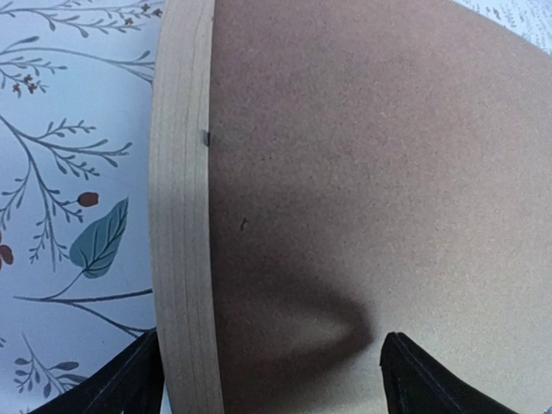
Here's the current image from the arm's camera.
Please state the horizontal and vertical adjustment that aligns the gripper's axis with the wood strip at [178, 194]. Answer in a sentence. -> Shift 29 mm left and 52 mm up.
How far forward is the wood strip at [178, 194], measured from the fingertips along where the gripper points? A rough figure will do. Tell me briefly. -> 16 mm.
